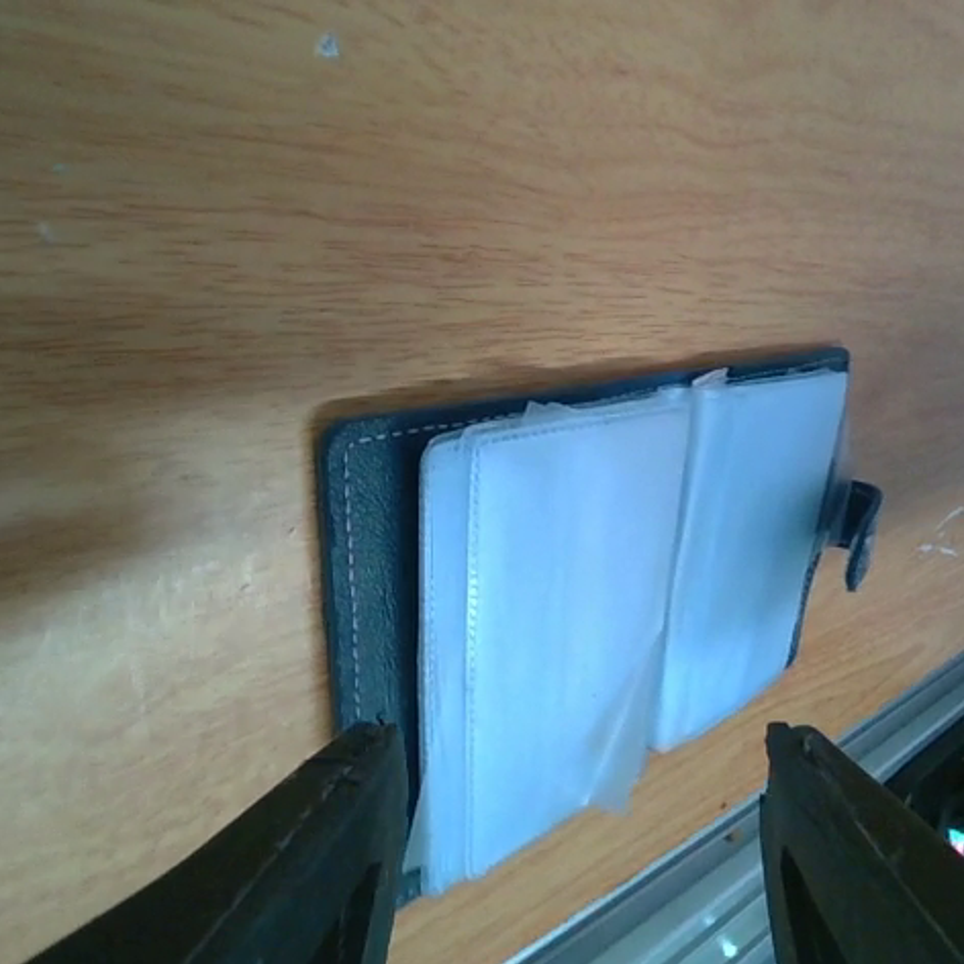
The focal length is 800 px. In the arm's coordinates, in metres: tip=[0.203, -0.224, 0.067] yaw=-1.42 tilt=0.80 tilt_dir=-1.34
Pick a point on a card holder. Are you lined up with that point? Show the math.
Card holder: pixel (605, 554)
Going straight down, the gripper lands at: (350, 601)
Gap right in the picture ≈ 0.054 m
Gap up in the picture ≈ -0.009 m (measured parallel to the ground, though from here the point appears above the landing spot)
Picture right, in the arm's axes = (cos(yaw), sin(yaw)) = (cos(-1.42), sin(-1.42)) = (0.150, -0.989)
Picture up, in the arm's axes = (-sin(yaw), cos(yaw)) = (0.989, 0.150)
Move = gap right * picture right + gap up * picture up = 0.054 * (0.150, -0.989) + (-0.009) * (0.989, 0.150) = (-0.001, -0.055) m
Target = tip + move = (0.203, -0.224) + (-0.001, -0.055) = (0.202, -0.279) m
Length of the move = sqrt((-0.001)^2 + (-0.055)^2) = 0.055 m
Lined up (within 0.02 m)? 0.055 >= 0.02, so no
